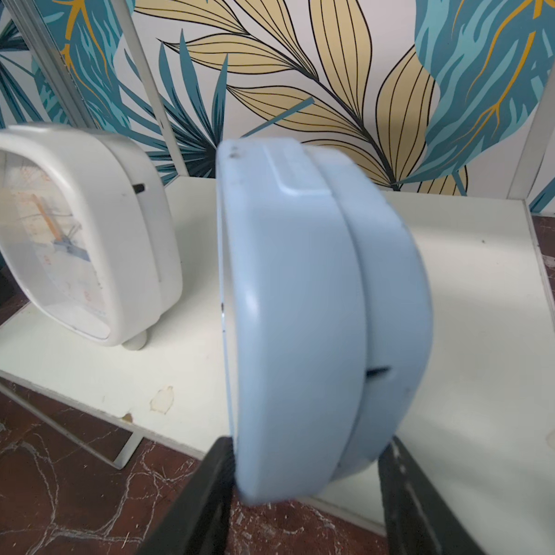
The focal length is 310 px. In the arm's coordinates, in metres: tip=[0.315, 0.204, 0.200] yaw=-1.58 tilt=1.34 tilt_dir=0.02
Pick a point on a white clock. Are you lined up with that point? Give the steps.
White clock: pixel (67, 186)
Going straight down, the gripper lands at: (314, 486)
Error right in the image ≈ -0.079 m
Error up in the image ≈ 0.061 m
Image right, in the arm's axes = (cos(yaw), sin(yaw)) = (cos(-1.58), sin(-1.58)) = (-0.009, -1.000)
Image up, in the arm's axes = (-sin(yaw), cos(yaw)) = (1.000, -0.009)
Move = error right · image right + error up · image up = -0.079 · (-0.009, -1.000) + 0.061 · (1.000, -0.009) = (0.062, 0.078) m
Target = tip + move = (0.315, 0.204) + (0.062, 0.078) = (0.377, 0.282) m
Distance to move = √(0.062² + 0.078²) = 0.100 m
Lined up (within 0.02 m)? 0.100 ≥ 0.02, so no
